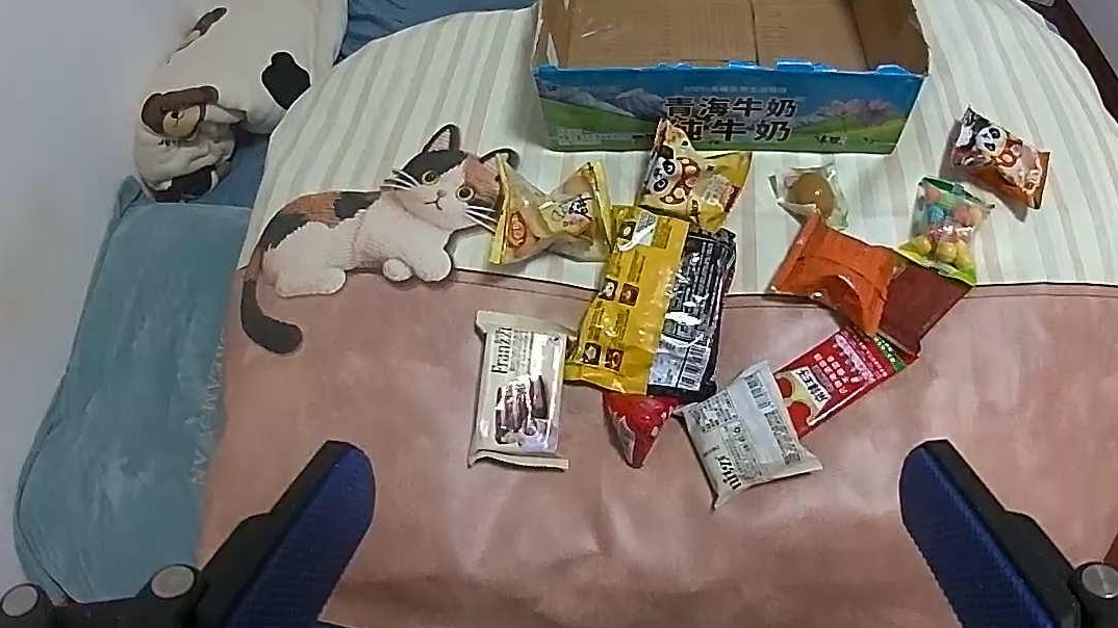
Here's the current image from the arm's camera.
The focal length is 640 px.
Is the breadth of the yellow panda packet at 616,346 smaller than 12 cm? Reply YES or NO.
YES
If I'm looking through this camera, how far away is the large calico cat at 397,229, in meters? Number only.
0.488
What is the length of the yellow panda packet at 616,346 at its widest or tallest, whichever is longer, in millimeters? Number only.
137
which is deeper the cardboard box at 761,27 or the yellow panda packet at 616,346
cardboard box
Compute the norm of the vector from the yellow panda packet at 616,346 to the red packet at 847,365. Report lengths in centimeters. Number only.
16.7
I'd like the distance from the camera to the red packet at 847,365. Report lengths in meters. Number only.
0.437
